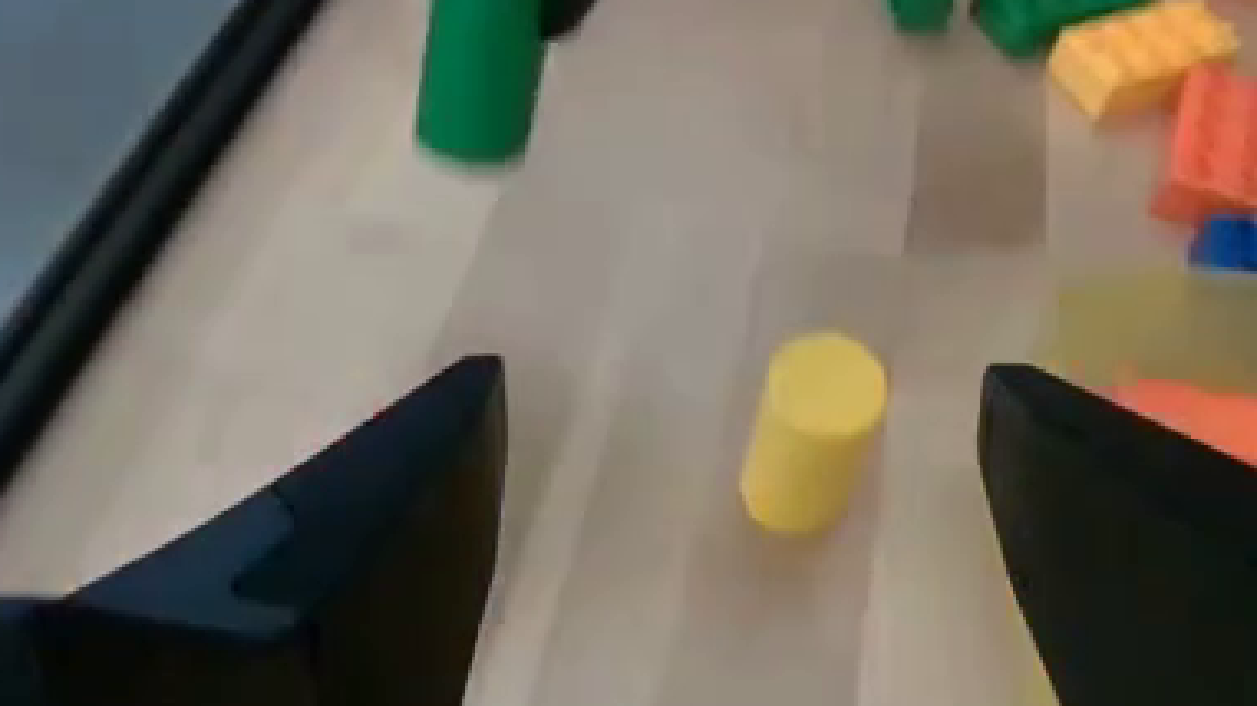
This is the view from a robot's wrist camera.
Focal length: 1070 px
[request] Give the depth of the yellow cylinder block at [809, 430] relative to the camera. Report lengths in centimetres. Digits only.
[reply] 25.7
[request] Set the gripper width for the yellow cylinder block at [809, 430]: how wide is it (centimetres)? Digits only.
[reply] 2.7
